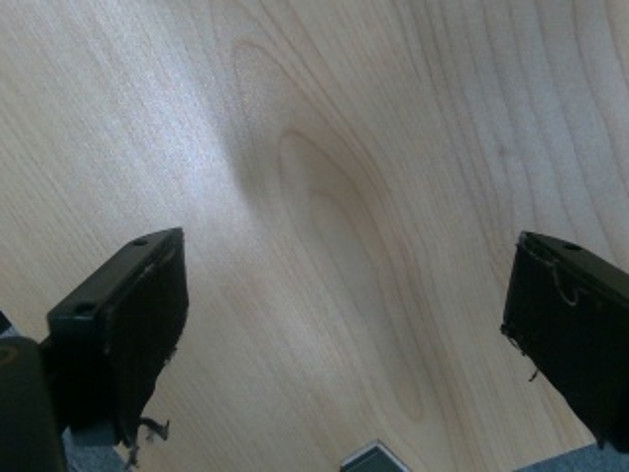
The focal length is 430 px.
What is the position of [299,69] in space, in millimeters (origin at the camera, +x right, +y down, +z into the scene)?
(-5, -51, 130)

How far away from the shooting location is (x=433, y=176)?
5.57 inches

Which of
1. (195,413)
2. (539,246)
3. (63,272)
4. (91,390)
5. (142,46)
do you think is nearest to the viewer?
(91,390)

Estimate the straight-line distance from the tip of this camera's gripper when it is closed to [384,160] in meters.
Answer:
0.044

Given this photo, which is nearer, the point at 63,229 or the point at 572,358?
the point at 572,358

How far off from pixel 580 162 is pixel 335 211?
0.267 feet

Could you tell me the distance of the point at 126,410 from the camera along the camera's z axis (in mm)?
71

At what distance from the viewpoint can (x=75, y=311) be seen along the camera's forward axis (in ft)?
0.214

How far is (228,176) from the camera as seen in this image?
0.460 feet

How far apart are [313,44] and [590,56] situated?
8.3 centimetres

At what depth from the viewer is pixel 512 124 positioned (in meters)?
0.136

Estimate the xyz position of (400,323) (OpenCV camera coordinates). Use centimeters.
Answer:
(3.2, 3.2, 15.9)

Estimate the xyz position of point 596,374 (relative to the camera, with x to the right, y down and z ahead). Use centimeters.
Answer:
(4.8, 2.4, 7.3)

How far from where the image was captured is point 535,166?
14.1 centimetres

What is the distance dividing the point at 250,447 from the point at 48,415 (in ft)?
0.463

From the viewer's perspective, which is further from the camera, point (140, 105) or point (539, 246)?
point (140, 105)

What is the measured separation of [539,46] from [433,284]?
0.270 ft

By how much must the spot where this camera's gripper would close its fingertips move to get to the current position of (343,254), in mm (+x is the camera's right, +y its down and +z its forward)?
(4, 0, 37)

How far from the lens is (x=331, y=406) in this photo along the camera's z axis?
17.1 cm

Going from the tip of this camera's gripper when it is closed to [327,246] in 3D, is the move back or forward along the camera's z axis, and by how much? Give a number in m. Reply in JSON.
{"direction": "forward", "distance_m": 0.036}

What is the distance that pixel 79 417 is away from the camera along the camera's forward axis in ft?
0.225

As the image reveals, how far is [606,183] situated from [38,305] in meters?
0.204

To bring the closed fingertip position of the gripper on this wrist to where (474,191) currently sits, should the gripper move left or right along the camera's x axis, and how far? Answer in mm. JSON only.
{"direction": "right", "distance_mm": 47}

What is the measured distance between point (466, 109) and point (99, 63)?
114 mm

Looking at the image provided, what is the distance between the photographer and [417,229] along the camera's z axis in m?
0.147

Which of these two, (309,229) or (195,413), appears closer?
(309,229)

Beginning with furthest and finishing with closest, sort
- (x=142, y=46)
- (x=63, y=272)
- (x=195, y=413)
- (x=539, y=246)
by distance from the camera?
(x=195, y=413)
(x=63, y=272)
(x=142, y=46)
(x=539, y=246)
